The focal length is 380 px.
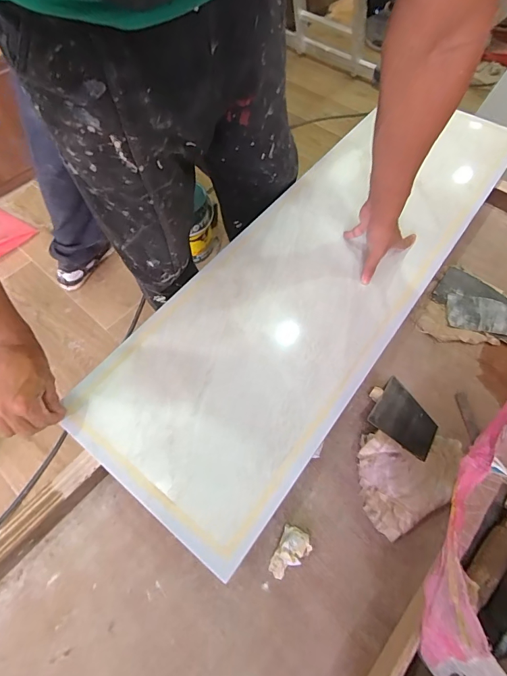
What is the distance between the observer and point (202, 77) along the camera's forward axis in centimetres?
46.4

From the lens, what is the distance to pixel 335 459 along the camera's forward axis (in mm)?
566

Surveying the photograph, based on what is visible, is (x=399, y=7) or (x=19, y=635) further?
(x=19, y=635)

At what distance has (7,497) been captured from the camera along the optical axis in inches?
33.95

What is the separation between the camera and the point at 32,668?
46.9 cm

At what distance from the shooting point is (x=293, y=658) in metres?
0.462

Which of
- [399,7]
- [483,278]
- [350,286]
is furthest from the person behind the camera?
[483,278]

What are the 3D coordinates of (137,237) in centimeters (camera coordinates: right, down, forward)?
(-17.8, -15.6, 59.1)

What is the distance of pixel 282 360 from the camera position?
1.902 ft

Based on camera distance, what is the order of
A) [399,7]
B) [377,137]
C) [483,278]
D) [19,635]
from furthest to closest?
[483,278] > [19,635] > [377,137] > [399,7]

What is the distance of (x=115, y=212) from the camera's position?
0.564 meters

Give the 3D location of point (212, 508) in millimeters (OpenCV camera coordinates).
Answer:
(-51, 212, 492)

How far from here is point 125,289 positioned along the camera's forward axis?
45.11 inches

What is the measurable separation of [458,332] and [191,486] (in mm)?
485

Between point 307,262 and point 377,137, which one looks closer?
point 377,137

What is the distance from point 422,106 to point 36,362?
0.520 m

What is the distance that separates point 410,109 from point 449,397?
429 millimetres

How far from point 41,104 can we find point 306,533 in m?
0.605

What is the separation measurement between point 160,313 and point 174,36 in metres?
0.371

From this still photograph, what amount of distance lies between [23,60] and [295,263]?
0.441 meters

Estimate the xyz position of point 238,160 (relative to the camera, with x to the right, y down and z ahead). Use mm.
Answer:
(-25, -306, 645)

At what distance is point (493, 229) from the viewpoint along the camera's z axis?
741mm
